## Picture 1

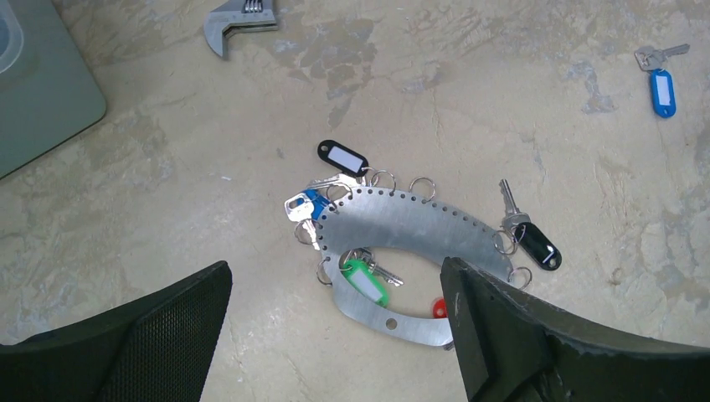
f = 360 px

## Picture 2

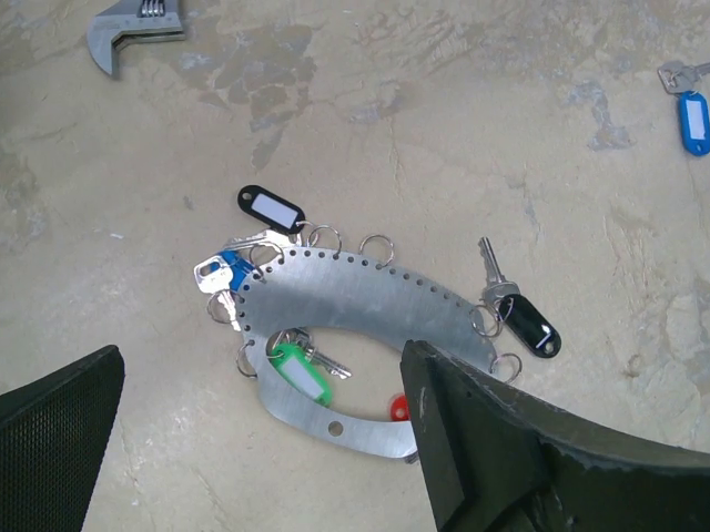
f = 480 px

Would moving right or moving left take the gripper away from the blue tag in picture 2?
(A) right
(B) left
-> B
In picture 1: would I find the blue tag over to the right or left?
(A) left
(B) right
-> B
